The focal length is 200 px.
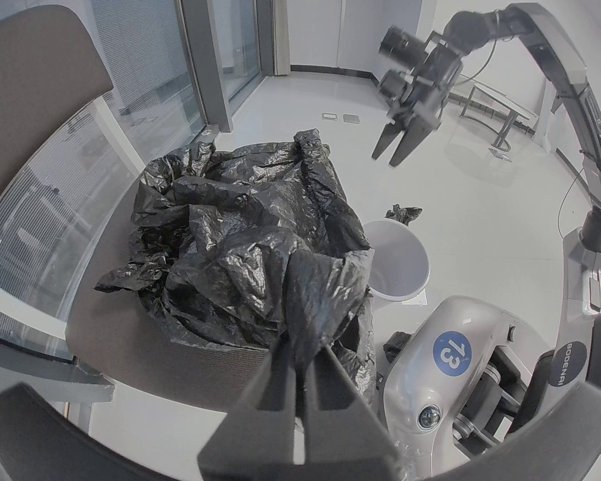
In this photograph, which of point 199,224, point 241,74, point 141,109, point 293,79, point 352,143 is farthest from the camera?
point 293,79

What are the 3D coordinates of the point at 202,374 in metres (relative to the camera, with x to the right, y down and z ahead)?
(-0.091, 0.129, 0.161)

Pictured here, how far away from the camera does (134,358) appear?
0.16m

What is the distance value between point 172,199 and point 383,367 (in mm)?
673

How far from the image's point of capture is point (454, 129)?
57.03 inches

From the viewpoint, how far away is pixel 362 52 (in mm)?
1850

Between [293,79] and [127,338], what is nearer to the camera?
[127,338]

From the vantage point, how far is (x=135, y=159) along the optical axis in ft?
1.04

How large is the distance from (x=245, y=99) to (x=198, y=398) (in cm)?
196.5

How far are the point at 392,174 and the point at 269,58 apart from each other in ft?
6.92

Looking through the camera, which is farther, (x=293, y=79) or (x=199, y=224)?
(x=293, y=79)

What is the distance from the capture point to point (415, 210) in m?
0.66

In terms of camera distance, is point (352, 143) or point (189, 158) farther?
point (352, 143)

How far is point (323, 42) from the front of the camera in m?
1.78

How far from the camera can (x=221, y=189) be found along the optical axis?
0.498 ft

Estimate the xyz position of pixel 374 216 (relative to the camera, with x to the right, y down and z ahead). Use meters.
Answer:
(0.321, -0.102, 0.851)

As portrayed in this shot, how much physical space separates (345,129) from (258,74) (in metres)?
1.54

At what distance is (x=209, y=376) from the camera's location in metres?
0.16

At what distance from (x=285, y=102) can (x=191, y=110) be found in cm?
87.1

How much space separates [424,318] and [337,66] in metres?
2.87

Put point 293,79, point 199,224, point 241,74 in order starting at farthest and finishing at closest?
point 293,79
point 241,74
point 199,224

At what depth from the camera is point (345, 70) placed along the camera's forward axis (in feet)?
6.76

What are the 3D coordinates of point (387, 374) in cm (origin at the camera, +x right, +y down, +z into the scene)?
(18.5, 28.7, 37.1)
